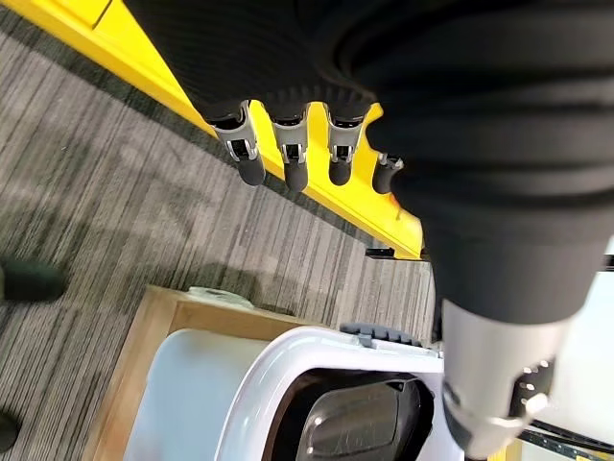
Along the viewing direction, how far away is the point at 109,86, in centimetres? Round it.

approximately 53 cm

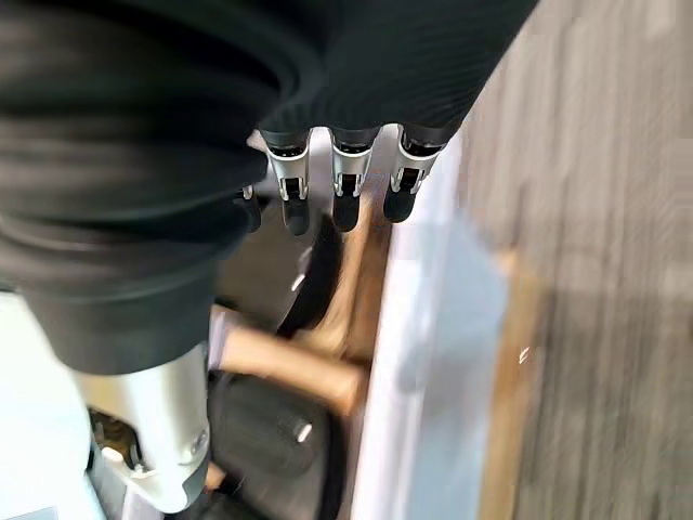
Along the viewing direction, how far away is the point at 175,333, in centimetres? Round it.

approximately 6 cm

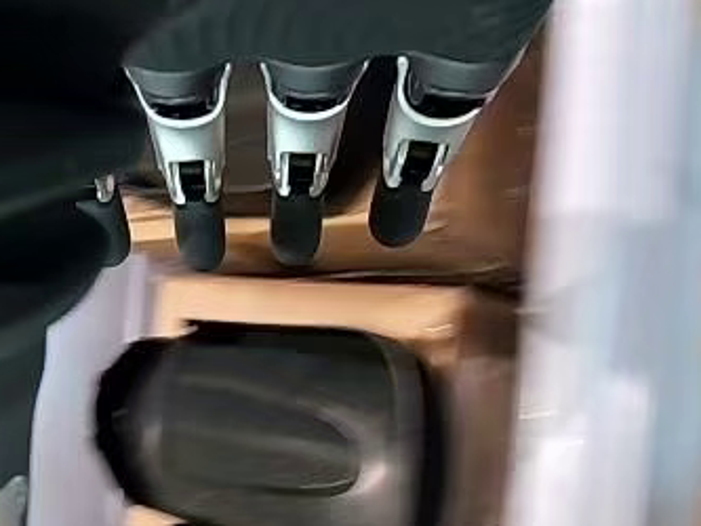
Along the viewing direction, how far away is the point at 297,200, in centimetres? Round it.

approximately 18 cm

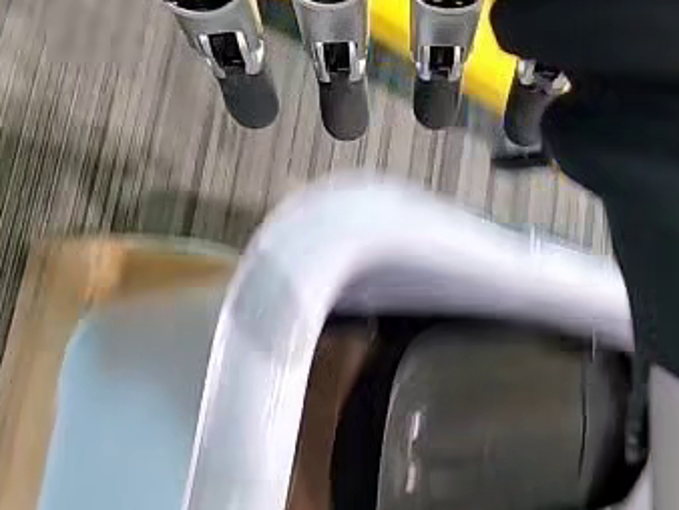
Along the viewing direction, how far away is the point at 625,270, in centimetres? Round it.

approximately 7 cm

